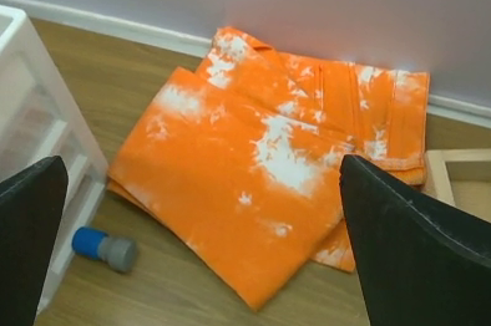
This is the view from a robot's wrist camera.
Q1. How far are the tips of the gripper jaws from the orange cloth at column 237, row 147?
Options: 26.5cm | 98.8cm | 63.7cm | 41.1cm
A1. 41.1cm

